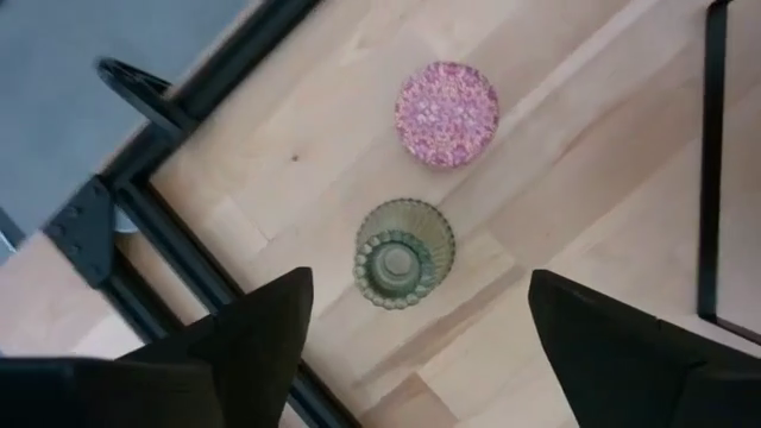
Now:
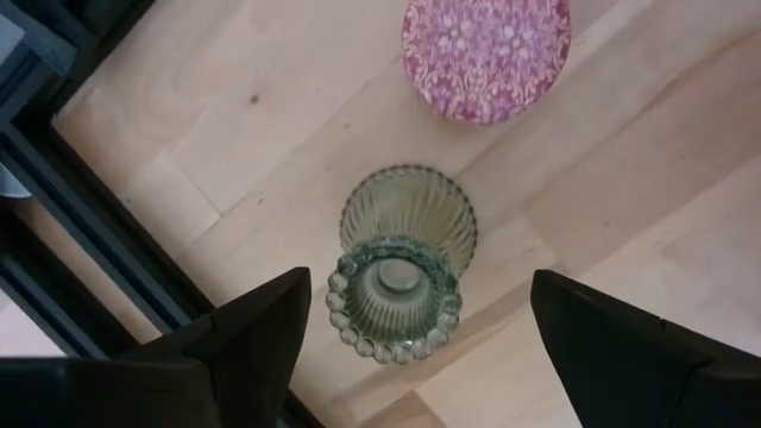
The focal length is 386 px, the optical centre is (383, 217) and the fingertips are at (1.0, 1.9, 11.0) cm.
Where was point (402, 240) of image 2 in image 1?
[399, 233]
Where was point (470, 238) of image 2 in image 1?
[449, 247]
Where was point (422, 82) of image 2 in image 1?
[409, 142]
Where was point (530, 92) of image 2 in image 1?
[477, 145]
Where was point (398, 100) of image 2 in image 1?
[394, 154]
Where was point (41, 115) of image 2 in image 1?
[144, 176]
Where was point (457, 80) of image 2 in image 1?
[430, 140]
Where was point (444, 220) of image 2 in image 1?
[429, 233]
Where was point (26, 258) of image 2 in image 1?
[127, 278]
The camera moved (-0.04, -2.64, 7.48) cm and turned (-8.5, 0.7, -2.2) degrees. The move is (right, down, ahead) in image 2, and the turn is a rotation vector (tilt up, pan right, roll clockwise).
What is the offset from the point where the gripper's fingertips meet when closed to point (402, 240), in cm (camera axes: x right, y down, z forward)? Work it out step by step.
In image 1: (399, 233)
Lens distortion: small
Corrected for the turn = (399, 233) rotated by (8.5, -0.7, 2.2) degrees = (395, 176)
Parallax in y = 176 − 240 = -64 px
Pixels from centre = 176 − 217 = -41 px
Depth = (focal length × move down − pixels from centre × move ahead) ÷ parallax = (386 × (-2.64) − (-41) × 7.48) ÷ (-64) = (-1019.04 − (-306.68)) ÷ (-64) = -712.36 ÷ (-64) = 11.1 cm
Right of the camera = (x − centre x) × depth ÷ focal length = (402 − 383) × 11.1 ÷ 386 = 0.5 cm
Down from the camera = (y − centre y) × depth ÷ focal length = (240 − 217) × 11.1 ÷ 386 = 0.7 cm
From the fingertips = (right, down, depth) − fingertips = (0.5, 0.7, 11.1) − (1.0, 1.9, 11.0) = (-0.5, -1.2, 0.1) cm
Between the fingers? maybe
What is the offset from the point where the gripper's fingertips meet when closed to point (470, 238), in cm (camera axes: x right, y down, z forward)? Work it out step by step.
In image 1: (449, 247)
Lens distortion: small
Corrected for the turn = (449, 247) rotated by (8.5, -0.7, 2.2) degrees = (444, 192)
Parallax in y = 192 − 238 = -46 px
Pixels from centre = 192 − 217 = -25 px
Depth = (focal length × move down − pixels from centre × move ahead) ÷ parallax = (386 × (-2.64) − (-25) × 7.48) ÷ (-46) = (-1019.04 − (-187)) ÷ (-46) = -832.04 ÷ (-46) = 18.1 cm
Right of the camera = (x − centre x) × depth ÷ focal length = (470 − 383) × 18.1 ÷ 386 = 4.1 cm
Down from the camera = (y − centre y) × depth ÷ focal length = (238 − 217) × 18.1 ÷ 386 = 1.0 cm
From the fingertips = (right, down, depth) − fingertips = (4.1, 1.0, 18.1) − (1.0, 1.9, 11.0) = (3.1, -0.9, 7.1) cm
Between the fingers? no
